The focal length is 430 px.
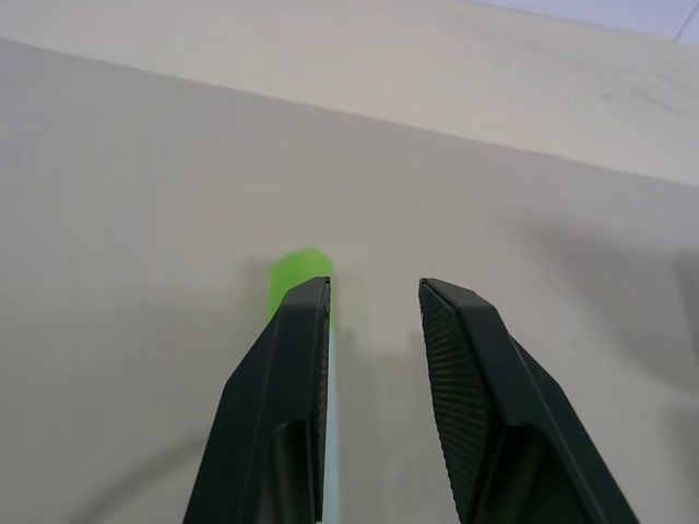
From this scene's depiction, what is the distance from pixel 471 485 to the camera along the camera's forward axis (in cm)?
6.6

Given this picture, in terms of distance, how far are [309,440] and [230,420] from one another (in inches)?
0.45

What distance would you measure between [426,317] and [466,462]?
0.103 feet

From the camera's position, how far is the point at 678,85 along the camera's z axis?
14.21 inches

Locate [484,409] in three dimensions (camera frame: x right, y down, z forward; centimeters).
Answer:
(2.0, 2.1, 6.3)

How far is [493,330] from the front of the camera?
0.07m

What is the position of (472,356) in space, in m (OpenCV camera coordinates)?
(0.019, 0.015, 0.067)

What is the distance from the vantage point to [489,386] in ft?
0.20

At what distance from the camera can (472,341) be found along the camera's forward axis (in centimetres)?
6.9

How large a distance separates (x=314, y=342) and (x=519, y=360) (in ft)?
0.10

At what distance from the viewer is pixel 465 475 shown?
68 millimetres

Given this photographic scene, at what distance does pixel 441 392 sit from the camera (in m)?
0.08

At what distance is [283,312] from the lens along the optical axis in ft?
0.24

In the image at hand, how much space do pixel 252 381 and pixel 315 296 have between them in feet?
0.06

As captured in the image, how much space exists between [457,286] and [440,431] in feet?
0.09

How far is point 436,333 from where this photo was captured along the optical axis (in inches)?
3.32

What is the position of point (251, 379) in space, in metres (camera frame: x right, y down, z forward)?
(-0.015, 0.017, 0.065)
